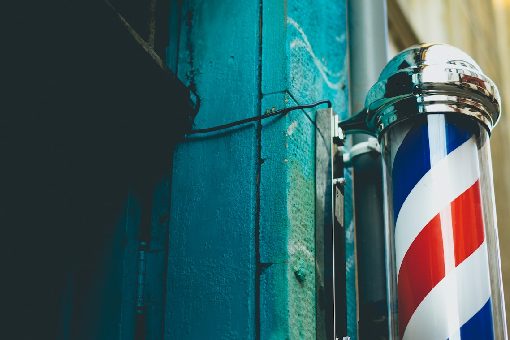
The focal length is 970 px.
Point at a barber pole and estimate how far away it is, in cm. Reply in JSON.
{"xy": [437, 194], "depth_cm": 145.2}
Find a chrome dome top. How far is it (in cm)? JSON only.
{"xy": [427, 90], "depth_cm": 149.7}
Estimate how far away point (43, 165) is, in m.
1.492
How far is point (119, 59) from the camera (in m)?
1.467
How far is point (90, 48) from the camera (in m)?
1.425
